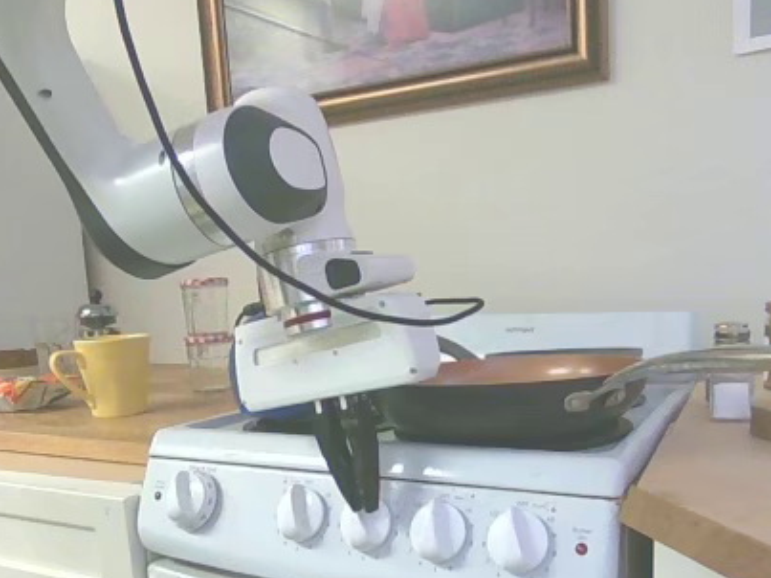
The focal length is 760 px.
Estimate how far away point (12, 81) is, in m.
0.501
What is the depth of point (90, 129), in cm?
54.0
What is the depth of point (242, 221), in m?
0.528
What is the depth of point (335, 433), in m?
0.636
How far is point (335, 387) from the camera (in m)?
0.620
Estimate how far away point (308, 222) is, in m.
0.591
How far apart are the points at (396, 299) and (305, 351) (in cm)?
10.7
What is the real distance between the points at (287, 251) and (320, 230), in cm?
3.1
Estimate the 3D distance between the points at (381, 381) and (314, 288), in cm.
9.0
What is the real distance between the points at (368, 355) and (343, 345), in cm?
2.6
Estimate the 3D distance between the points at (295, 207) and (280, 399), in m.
0.185
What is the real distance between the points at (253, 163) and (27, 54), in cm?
15.8
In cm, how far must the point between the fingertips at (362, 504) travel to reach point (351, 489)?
1.8
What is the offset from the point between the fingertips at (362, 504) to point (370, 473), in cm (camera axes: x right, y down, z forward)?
0.7, -2.7, -0.6
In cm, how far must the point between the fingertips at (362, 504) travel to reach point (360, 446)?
5.4
